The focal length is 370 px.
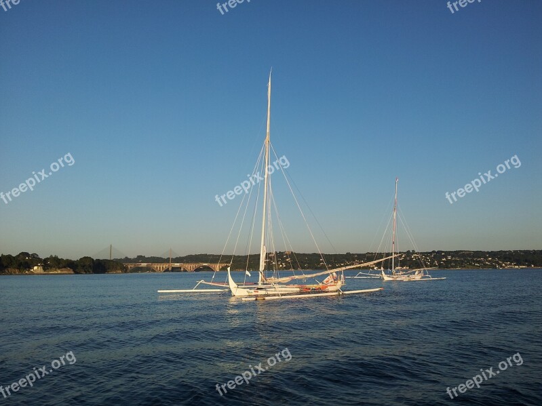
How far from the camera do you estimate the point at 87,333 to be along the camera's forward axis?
3159 centimetres

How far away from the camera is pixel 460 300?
56.2 metres

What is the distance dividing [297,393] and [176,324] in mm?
20860

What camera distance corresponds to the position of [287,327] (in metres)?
33.5

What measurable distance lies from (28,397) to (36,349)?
10176mm

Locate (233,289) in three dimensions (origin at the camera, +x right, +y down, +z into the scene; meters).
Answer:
(-5.22, 11.89, 51.47)

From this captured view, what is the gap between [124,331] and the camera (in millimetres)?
32342

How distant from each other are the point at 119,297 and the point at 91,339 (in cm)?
3927

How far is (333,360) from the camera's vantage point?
22688 millimetres

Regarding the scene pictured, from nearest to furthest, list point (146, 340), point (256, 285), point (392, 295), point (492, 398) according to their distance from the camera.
point (492, 398)
point (146, 340)
point (256, 285)
point (392, 295)

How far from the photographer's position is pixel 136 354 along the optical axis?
2411 cm

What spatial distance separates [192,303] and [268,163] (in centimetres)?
2273

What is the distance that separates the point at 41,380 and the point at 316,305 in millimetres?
35427

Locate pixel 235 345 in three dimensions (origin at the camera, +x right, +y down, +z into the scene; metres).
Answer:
(-2.53, 10.26, 26.90)

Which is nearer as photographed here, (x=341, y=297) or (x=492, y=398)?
(x=492, y=398)

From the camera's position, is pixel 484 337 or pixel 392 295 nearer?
pixel 484 337

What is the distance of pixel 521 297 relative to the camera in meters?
61.1

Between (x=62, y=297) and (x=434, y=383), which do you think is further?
(x=62, y=297)

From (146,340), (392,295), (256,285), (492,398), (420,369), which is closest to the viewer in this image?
(492,398)

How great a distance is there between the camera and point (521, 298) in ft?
193

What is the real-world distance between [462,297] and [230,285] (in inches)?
1518

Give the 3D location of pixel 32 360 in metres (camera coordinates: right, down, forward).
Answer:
(-14.53, 9.64, 22.78)

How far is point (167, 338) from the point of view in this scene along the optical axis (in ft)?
95.6
